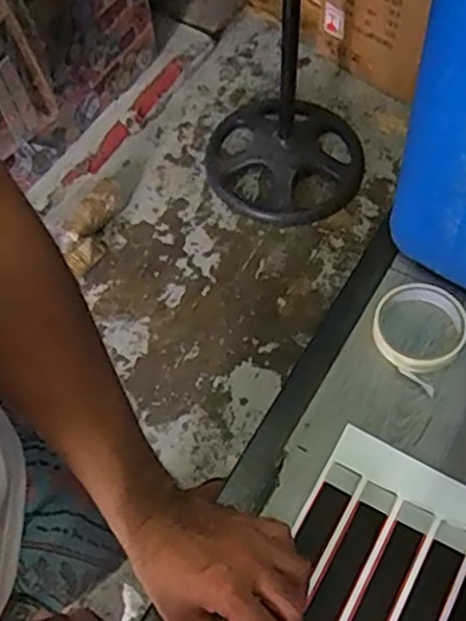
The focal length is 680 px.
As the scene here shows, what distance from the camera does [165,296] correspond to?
66.08 inches

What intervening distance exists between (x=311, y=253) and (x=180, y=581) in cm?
131.2

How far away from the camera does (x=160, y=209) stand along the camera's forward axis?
72.01 inches

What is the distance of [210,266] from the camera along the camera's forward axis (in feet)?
5.629

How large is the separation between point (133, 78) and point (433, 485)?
1.658 m

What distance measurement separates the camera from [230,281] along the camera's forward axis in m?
1.691

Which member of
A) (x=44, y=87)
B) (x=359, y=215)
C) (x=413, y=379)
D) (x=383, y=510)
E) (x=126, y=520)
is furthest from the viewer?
(x=359, y=215)

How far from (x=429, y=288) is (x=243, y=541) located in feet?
1.071

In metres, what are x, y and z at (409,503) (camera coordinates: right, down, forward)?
(0.154, 0.168, 0.571)

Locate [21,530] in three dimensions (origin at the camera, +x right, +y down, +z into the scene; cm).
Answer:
(-16.8, 17.6, 54.2)

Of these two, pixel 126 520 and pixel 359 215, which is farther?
pixel 359 215

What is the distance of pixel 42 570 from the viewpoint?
0.557 m

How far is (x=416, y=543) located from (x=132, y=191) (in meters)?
1.467

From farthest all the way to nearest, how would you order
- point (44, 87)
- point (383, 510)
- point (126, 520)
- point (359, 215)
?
point (359, 215) → point (44, 87) → point (383, 510) → point (126, 520)

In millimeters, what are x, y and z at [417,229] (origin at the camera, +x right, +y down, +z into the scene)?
(181, -79, 663)

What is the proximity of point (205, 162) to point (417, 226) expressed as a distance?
1.324m

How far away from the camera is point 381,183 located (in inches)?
73.05

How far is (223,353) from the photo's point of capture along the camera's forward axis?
5.204ft

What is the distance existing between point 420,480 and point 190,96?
66.76 inches

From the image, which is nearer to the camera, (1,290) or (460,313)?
(1,290)

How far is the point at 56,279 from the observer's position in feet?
1.370

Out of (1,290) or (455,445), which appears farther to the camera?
(455,445)

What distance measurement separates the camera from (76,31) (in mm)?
1755
